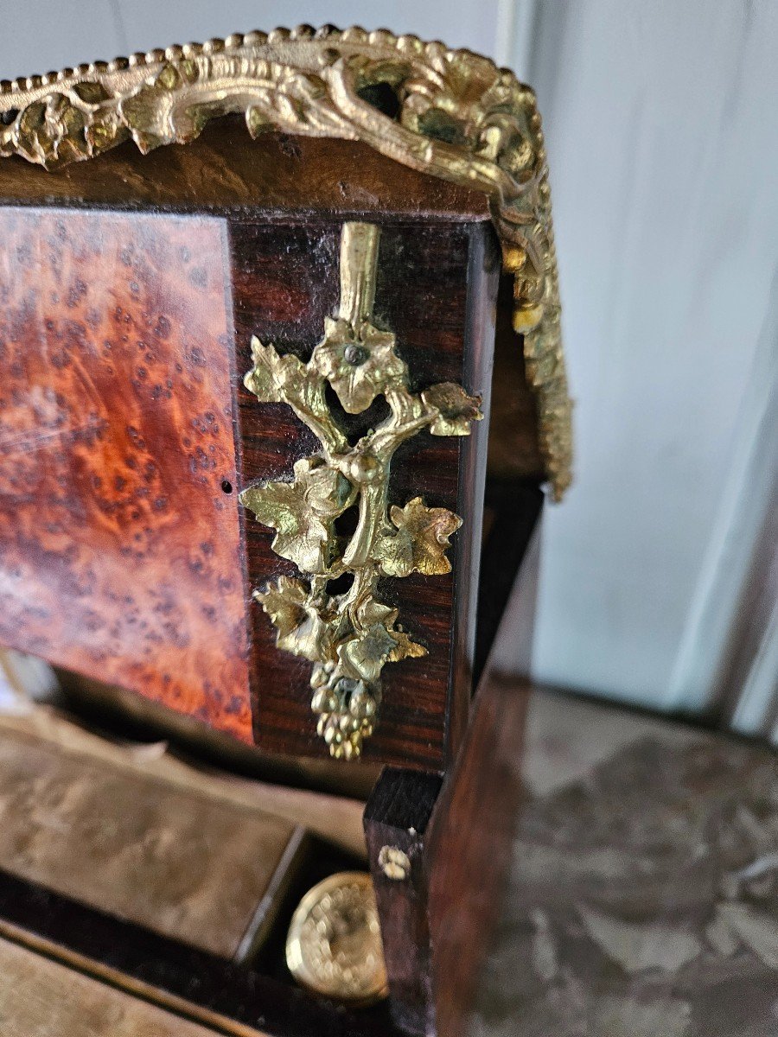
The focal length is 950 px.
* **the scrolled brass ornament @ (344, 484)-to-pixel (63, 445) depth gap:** 4.4 cm.
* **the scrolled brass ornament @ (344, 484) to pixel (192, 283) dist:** 5.3 cm.
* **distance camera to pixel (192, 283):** 19.7 cm.
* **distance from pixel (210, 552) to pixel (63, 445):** 4.7 cm.
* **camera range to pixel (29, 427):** 23.9 cm.
